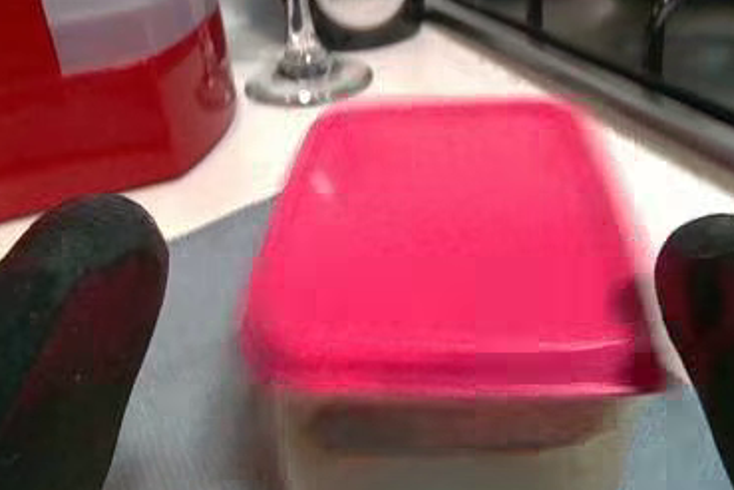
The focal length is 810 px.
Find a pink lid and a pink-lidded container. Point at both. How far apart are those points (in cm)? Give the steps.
Pink lid: at (448, 251), depth: about 13.2 cm
Pink-lidded container: at (448, 341), depth: about 11.1 cm
Difference across the image: about 1.0 cm
Depth difference = 13.2 - 11.1 = 2.1 cm
Straight-line distance = sqrt(difference across the image^2 + depth difference^2) = sqrt(1.0^2 + 2.1^2) = 2.3 cm
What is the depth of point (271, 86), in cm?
41.1
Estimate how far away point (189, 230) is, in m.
0.297
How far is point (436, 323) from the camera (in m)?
0.115
